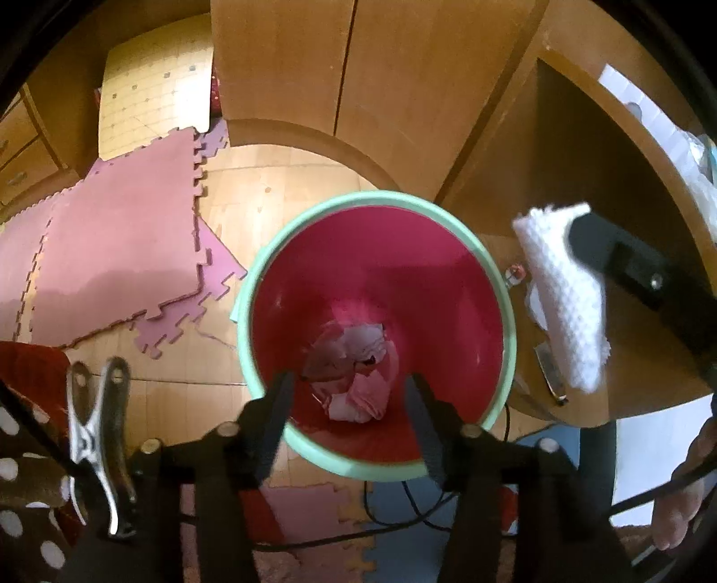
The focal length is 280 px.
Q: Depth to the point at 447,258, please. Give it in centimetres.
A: The point at 447,258 sits about 28.2 cm away.
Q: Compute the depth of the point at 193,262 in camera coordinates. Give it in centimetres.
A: The camera is 45.8 cm from the point at 193,262.
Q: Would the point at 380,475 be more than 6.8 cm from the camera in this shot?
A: Yes
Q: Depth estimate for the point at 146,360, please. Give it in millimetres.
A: Looks like 402 mm.
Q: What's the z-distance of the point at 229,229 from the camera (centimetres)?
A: Roughly 51.8 cm from the viewpoint.
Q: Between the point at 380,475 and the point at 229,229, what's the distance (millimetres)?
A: It comes to 522 mm.
